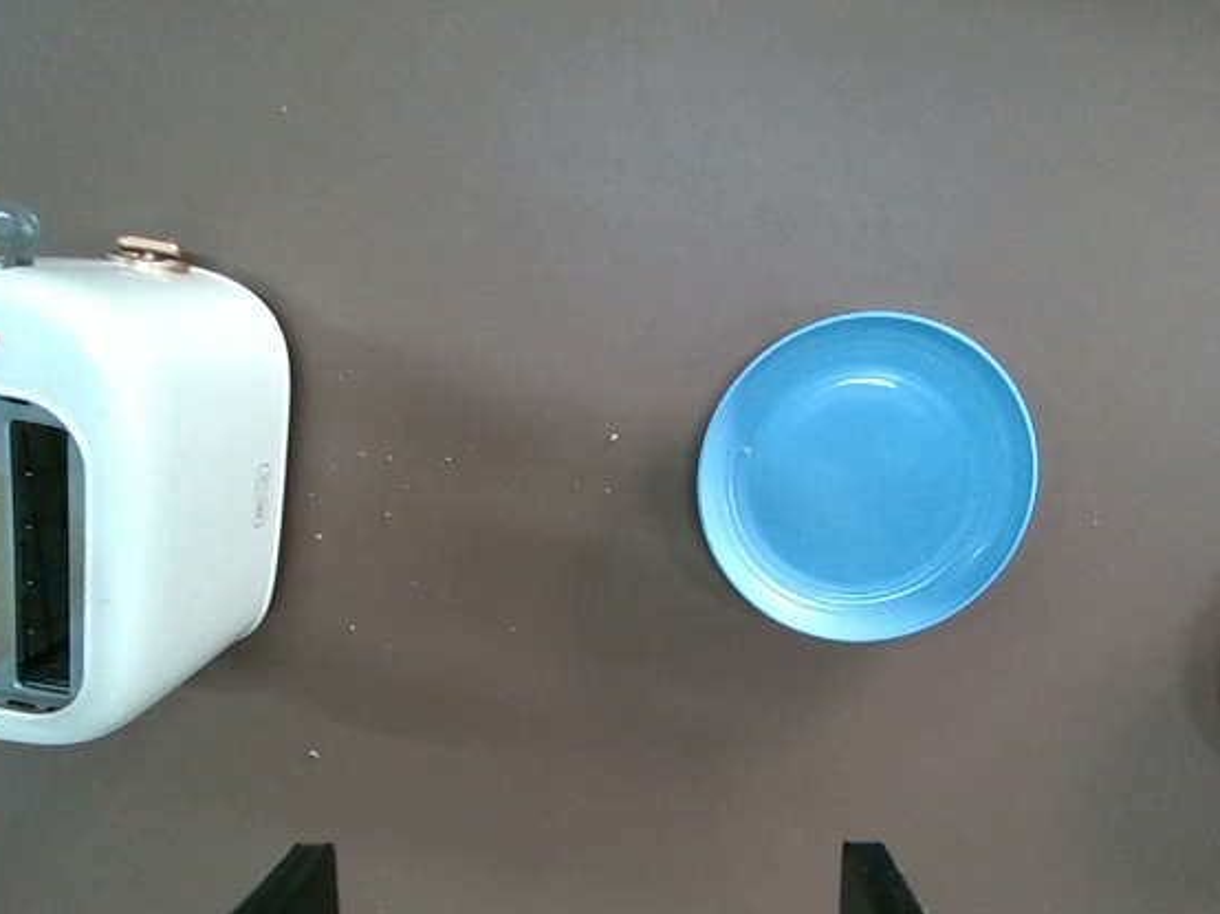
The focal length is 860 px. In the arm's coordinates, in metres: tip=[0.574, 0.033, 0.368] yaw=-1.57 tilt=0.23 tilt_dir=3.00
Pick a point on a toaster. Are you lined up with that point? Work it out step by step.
Toaster: at (117, 386)
Spot straight below the gripper: (649, 447)
Offset right in the image ≈ -0.219 m
Offset up in the image ≈ 0.063 m
Image right, in the arm's axes = (cos(yaw), sin(yaw)) = (cos(-1.57), sin(-1.57)) = (0.001, -1.000)
Image up, in the arm's axes = (-sin(yaw), cos(yaw)) = (1.000, 0.001)
Move = offset right × image right + offset up × image up = -0.219 × (0.001, -1.000) + 0.063 × (1.000, 0.001) = (0.063, 0.219) m
Goal = tip + move = (0.574, 0.033) + (0.063, 0.219) = (0.637, 0.252) m
Length of the move = √(0.063² + 0.219²) = 0.228 m
Lined up (within 0.02 m)? 0.228 ≥ 0.02, so no
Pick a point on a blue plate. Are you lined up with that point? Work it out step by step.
Blue plate: at (870, 463)
Spot straight below the gripper: (649, 447)
Offset right in the image ≈ 0.134 m
Offset up in the image ≈ -0.010 m
Image right, in the arm's axes = (cos(yaw), sin(yaw)) = (cos(-1.57), sin(-1.57)) = (0.001, -1.000)
Image up, in the arm's axes = (-sin(yaw), cos(yaw)) = (1.000, 0.001)
Move = offset right × image right + offset up × image up = 0.134 × (0.001, -1.000) + (-0.010) × (1.000, 0.001) = (-0.010, -0.134) m
Goal = tip + move = (0.574, 0.033) + (-0.010, -0.134) = (0.564, -0.101) m
Length of the move = √((-0.010)² + (-0.134)²) = 0.134 m
Lined up (within 0.02 m)? 0.134 ≥ 0.02, so no
